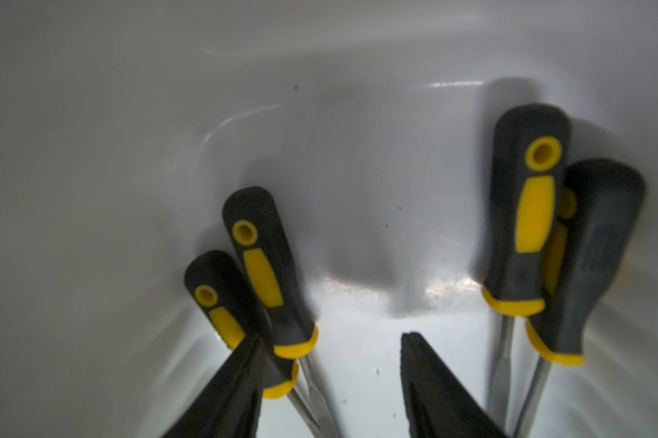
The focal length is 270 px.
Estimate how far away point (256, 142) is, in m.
0.085
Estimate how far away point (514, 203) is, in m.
0.069
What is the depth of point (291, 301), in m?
0.090
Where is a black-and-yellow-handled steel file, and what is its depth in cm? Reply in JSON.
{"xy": [251, 220], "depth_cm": 7.8}
